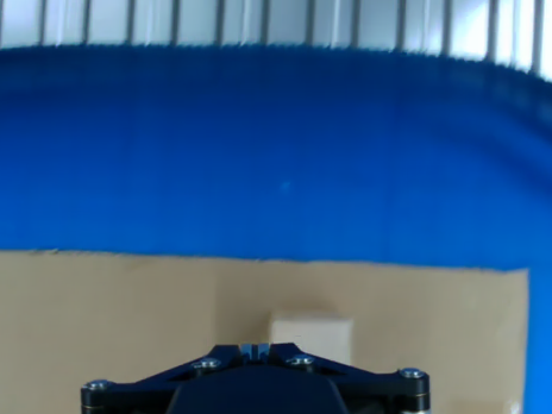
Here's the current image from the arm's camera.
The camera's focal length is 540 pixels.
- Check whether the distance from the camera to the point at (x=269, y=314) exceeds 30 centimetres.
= Yes.
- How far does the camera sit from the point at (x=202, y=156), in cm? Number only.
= 47.6
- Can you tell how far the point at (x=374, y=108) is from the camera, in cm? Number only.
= 48.0
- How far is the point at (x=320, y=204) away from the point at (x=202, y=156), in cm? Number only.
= 11.3
